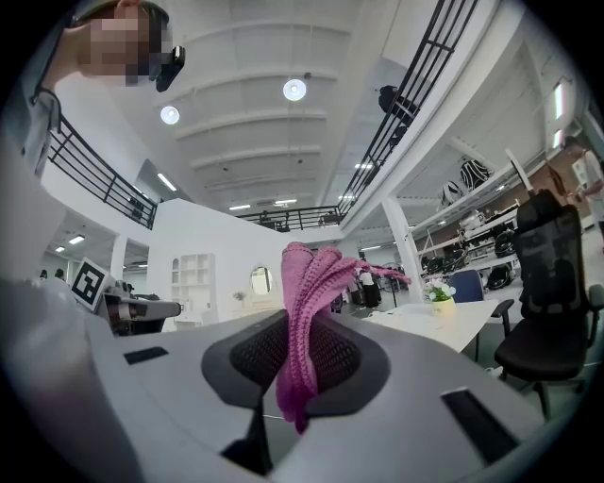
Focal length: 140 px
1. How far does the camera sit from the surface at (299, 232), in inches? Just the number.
193.2
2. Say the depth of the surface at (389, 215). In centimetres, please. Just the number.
252.0
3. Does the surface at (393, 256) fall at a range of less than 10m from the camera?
yes
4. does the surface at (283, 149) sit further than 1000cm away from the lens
no
